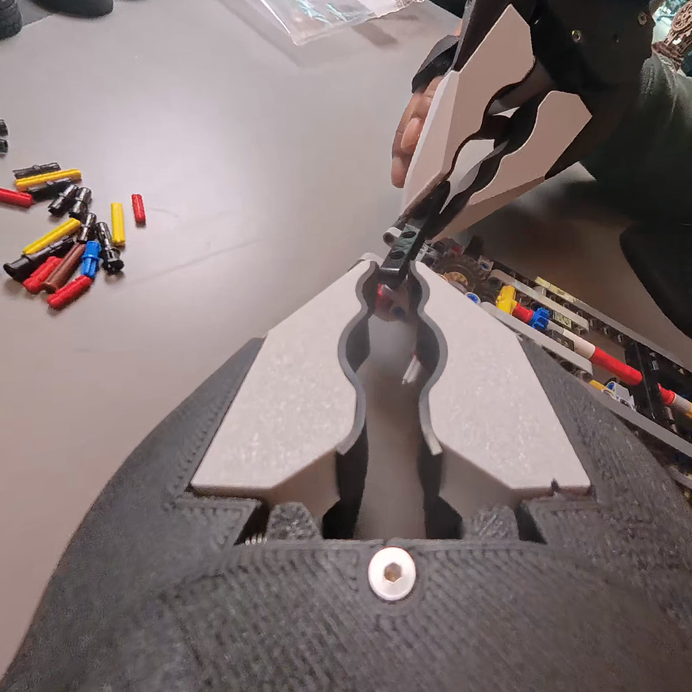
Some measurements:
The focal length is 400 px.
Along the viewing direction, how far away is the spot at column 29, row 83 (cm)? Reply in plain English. The camera depth at the spot at column 29, row 83 is 21.2 cm.
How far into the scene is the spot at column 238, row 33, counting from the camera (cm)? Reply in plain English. The spot at column 238, row 33 appears at a camera distance of 29.4 cm.
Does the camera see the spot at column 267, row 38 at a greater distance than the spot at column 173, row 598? yes
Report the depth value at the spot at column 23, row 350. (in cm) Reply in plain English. In camera coordinates, the spot at column 23, row 350 has a depth of 15.6 cm.
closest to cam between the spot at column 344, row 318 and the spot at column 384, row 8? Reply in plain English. Of the two, the spot at column 344, row 318 and the spot at column 384, row 8, the one nearest the camera is the spot at column 344, row 318.
